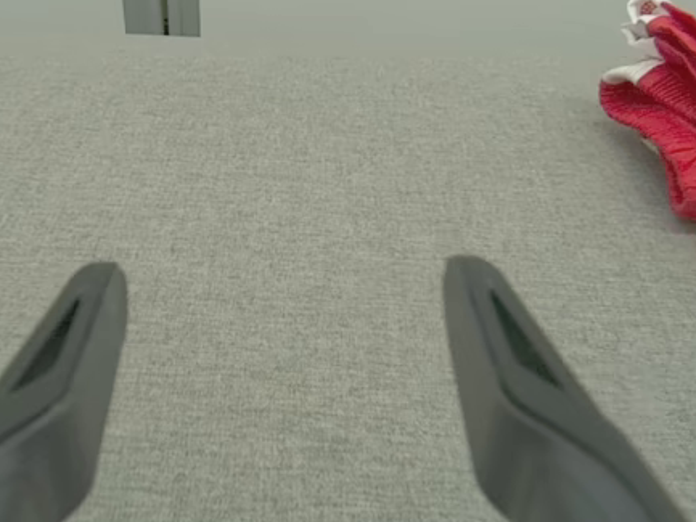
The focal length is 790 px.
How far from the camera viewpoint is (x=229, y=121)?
0.356 m

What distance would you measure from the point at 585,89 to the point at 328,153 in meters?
0.162

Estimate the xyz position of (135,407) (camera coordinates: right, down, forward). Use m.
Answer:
(-0.060, 0.042, 0.224)

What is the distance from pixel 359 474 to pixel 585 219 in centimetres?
15.2

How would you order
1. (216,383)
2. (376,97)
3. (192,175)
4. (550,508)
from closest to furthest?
(550,508)
(216,383)
(192,175)
(376,97)

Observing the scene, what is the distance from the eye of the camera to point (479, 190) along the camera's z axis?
327 millimetres

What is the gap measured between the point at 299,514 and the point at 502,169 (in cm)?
18.7

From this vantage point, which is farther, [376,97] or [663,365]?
[376,97]

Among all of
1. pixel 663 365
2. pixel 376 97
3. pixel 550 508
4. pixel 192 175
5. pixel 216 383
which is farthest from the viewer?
pixel 376 97

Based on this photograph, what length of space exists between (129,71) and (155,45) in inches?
1.80

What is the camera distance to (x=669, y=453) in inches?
9.25

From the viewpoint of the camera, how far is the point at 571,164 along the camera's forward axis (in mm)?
353

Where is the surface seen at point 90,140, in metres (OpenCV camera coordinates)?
(-0.111, -0.052, 0.332)

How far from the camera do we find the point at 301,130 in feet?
1.158

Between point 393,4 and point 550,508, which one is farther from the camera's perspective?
point 393,4

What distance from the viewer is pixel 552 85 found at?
428 millimetres

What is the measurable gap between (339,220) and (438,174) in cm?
5.7

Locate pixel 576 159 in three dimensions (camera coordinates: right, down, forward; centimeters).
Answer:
(9.8, -4.4, 35.6)

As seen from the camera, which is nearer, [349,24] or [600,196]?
[600,196]

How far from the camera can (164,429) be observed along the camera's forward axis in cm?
21.9

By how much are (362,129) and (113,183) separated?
0.117 m

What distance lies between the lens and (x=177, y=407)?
0.740 ft

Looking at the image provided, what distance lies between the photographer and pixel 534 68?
1.474ft
